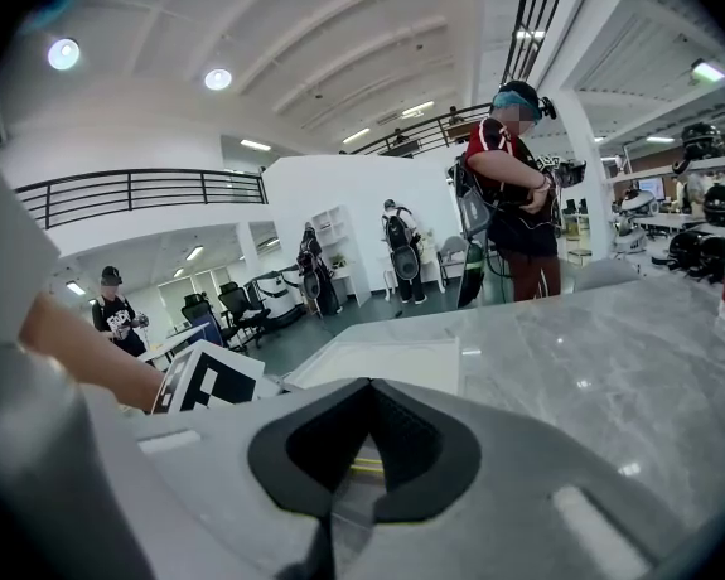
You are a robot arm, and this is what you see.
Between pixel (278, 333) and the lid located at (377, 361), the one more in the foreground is the lid located at (377, 361).
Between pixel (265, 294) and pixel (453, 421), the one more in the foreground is pixel (453, 421).
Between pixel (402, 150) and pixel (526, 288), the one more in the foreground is pixel (526, 288).
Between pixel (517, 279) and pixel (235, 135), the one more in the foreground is pixel (517, 279).
